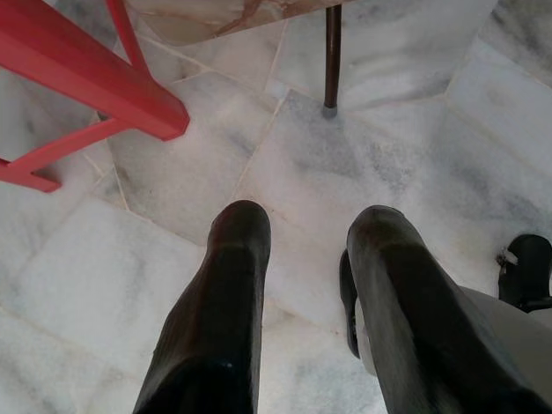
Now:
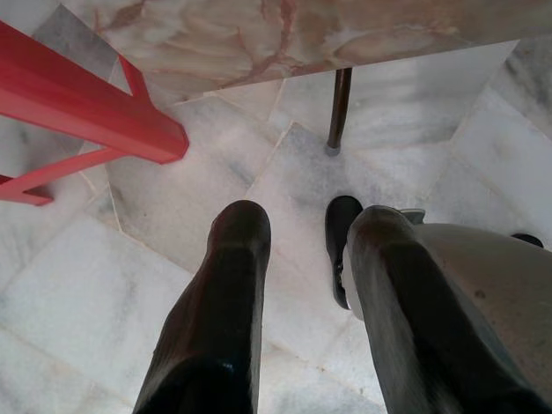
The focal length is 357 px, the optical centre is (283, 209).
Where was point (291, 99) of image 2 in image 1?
[286, 68]
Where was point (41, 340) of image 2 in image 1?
[55, 326]
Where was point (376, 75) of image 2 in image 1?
[366, 37]
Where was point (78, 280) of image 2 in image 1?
[89, 262]
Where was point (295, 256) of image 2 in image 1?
[301, 220]
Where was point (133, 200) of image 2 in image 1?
[138, 178]
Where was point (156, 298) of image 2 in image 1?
[166, 273]
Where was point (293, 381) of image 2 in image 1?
[308, 347]
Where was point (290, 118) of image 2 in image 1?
[286, 86]
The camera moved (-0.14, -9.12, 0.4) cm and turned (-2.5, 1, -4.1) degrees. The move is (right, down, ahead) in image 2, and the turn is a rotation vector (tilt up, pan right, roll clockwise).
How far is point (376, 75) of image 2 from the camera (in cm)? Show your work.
Same point in image 1: (366, 37)
Lens distortion: small
With the camera's turn undone = (366, 37) rotated by (2.5, -1, 4.1) degrees = (374, 25)
Disparity in y = 25 - 75 = -50 px
Pixels from centre = 25 - 209 = -184 px
Depth = (focal length * move down - pixels from centre * move ahead) / disparity = (357 * (-9.12) - (-184) * 0.4) / (-50) = (-3255.84 - (-73.6)) / (-50) = -3182.24 / (-50) = 63.6 cm
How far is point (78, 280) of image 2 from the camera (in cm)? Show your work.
Same point in image 1: (89, 262)
Lens distortion: small
With the camera's turn undone = (89, 262) rotated by (2.5, -1, 4.1) degrees = (79, 232)
Disparity in y = 232 - 280 = -48 px
Pixels from centre = 232 - 209 = 23 px
Depth = (focal length * move down - pixels from centre * move ahead) / disparity = (357 * (-9.12) - 23 * 0.4) / (-48) = (-3255.84 - 9.2) / (-48) = -3265.04 / (-48) = 68.0 cm
